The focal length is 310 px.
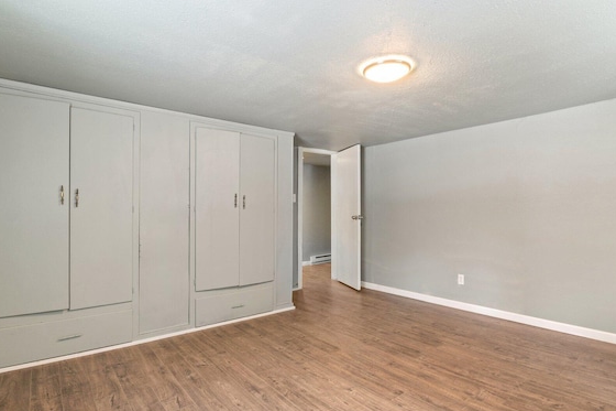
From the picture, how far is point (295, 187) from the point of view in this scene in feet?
16.3

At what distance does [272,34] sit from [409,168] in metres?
3.24

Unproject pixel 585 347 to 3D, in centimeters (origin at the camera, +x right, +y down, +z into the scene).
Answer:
(250, 128, 271)

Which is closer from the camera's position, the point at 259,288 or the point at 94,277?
the point at 94,277

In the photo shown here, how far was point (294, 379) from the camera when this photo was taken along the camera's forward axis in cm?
224

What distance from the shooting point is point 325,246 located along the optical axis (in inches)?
301

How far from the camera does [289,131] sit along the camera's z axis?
4.08 metres

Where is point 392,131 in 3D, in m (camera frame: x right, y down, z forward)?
(1.11, -0.96, 4.12)

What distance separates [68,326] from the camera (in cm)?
264

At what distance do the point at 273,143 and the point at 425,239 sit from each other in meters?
2.46

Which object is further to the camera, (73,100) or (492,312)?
(492,312)

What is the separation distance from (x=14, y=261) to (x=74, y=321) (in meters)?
0.65

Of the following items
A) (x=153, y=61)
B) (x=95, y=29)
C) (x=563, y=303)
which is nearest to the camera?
(x=95, y=29)

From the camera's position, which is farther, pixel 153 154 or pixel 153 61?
pixel 153 154

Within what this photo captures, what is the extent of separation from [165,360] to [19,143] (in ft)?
6.86

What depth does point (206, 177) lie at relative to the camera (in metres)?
3.42

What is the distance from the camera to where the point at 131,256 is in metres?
2.96

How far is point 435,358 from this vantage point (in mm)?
2554

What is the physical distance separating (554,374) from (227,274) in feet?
10.1

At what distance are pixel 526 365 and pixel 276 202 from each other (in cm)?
296

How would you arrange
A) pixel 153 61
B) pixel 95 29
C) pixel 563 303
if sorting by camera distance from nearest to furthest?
pixel 95 29
pixel 153 61
pixel 563 303

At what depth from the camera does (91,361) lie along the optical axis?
101 inches

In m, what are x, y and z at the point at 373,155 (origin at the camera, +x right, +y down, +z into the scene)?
(1.07, -0.80, 5.10)
